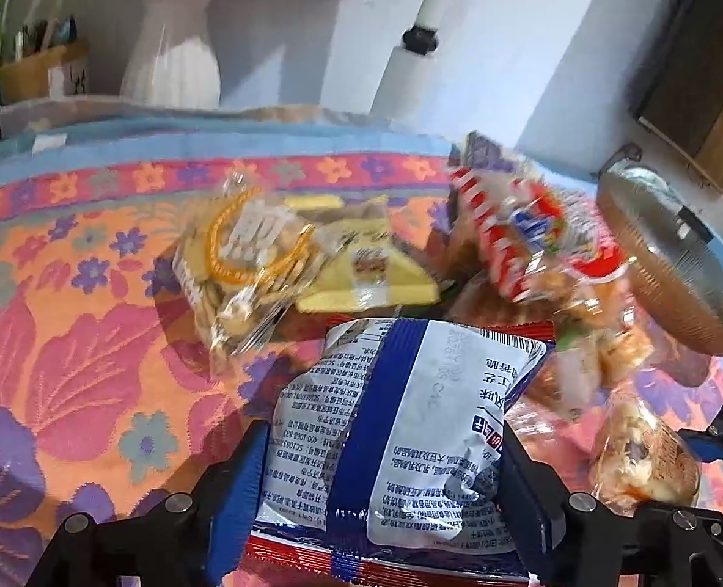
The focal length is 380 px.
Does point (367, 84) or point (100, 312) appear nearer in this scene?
point (100, 312)

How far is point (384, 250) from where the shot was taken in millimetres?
185

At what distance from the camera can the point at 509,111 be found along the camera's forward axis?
492 millimetres

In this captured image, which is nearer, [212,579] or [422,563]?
[212,579]

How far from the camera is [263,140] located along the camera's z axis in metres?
0.298

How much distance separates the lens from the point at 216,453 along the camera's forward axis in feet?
0.470

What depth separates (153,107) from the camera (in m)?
0.245

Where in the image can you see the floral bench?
[35, 350]

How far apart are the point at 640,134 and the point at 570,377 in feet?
2.388

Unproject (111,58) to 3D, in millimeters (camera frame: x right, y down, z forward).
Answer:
(-231, -225, 241)

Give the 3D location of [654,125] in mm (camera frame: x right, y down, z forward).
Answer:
(470, -290, 430)

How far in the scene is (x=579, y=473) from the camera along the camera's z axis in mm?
178

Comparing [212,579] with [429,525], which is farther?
[429,525]

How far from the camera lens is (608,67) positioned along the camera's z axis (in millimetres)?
444

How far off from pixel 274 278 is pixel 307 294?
1.9 centimetres

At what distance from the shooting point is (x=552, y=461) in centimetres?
17.9

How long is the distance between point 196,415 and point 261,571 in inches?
2.92

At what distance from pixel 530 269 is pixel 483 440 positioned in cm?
10.5
